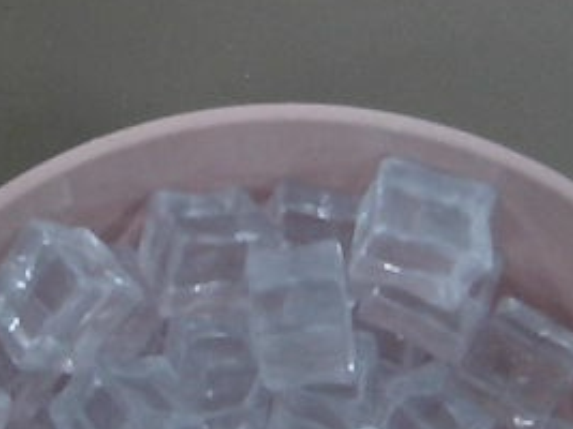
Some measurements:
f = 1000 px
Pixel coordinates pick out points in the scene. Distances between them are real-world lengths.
line length the spot at (159,5) to the spot at (101,121): 4.1 cm
viewer distance to the spot at (368,252): 21.1 cm
3D distance between the spot at (275,239) and the spot at (402,67): 11.4 cm
the spot at (28,7) vs the spot at (475,361) nearer: The spot at (475,361)
camera-to-spot at (402,67) distance: 31.2 cm
depth reading for the spot at (159,5): 30.0 cm
lens-to-spot at (101,121) distance: 28.8 cm
measured distance the spot at (28,7) to the spot at (475,361): 16.3 cm
